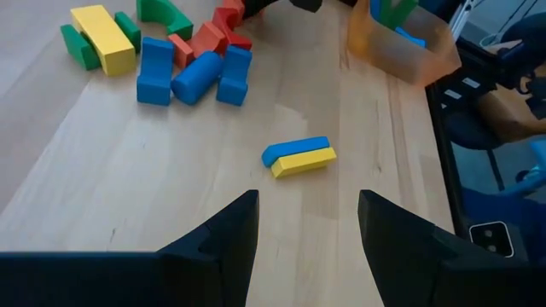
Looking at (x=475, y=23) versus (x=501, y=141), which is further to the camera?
(x=475, y=23)

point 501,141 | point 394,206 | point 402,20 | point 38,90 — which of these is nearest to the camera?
point 394,206

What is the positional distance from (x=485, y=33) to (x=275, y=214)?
139.51 inches

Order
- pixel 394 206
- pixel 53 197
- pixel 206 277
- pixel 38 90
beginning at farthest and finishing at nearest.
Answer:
pixel 38 90 > pixel 53 197 > pixel 394 206 > pixel 206 277

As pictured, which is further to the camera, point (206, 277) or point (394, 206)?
point (394, 206)

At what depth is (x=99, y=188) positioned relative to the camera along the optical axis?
0.23 metres

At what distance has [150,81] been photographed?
258 mm

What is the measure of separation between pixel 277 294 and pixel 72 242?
0.17 meters

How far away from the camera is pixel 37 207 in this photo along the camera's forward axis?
206 mm

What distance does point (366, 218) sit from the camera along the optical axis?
94 millimetres

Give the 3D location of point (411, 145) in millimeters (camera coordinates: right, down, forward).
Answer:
(205, -16, 414)

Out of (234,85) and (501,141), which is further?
(501,141)

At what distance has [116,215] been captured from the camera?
224 mm

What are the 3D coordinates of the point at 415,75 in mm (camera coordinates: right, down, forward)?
(242, -139, 472)

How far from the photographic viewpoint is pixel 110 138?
24.8 centimetres

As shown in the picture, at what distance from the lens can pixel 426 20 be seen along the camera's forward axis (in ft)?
1.66

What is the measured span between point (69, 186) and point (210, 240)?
0.21 m

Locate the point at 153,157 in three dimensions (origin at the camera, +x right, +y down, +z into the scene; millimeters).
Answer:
(-114, 1, 256)

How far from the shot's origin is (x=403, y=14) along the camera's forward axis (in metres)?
0.45

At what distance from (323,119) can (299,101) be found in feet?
0.13

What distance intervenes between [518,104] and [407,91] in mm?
756

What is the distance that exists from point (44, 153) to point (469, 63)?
753mm

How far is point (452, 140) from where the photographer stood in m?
0.98
